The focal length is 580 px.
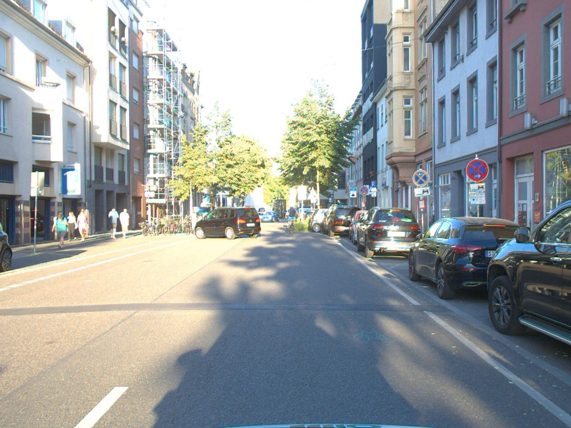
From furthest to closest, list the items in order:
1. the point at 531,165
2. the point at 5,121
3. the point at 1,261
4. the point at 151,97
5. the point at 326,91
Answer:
the point at 151,97 > the point at 326,91 > the point at 5,121 > the point at 531,165 > the point at 1,261

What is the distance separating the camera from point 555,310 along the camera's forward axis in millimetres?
6086

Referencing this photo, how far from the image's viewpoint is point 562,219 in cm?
651

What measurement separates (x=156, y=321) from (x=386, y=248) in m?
12.0

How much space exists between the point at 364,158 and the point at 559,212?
167 feet

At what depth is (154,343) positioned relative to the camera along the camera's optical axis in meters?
6.64

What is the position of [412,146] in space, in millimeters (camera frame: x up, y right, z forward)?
(3757, 7362, 33102)

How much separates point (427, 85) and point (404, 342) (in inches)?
1000

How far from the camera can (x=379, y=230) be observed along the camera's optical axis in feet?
60.8

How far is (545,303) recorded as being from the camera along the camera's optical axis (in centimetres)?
644

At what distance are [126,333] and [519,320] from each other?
4908mm

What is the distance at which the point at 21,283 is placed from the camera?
13.4 m

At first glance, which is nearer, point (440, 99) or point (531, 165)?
point (531, 165)

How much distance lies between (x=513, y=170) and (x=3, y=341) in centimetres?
1600

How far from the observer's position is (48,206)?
32.1 m

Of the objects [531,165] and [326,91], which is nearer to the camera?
[531,165]

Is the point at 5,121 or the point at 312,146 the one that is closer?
the point at 5,121

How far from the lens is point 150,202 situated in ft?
163

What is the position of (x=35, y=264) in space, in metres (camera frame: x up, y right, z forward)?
(-1.55, -8.01, 18.76)

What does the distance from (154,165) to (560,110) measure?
4046 centimetres

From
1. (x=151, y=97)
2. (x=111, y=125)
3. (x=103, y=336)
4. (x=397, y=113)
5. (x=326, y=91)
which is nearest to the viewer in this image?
(x=103, y=336)

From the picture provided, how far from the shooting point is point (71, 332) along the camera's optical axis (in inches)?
288

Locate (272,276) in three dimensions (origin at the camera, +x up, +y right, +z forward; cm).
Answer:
(-138, -30, 1332)
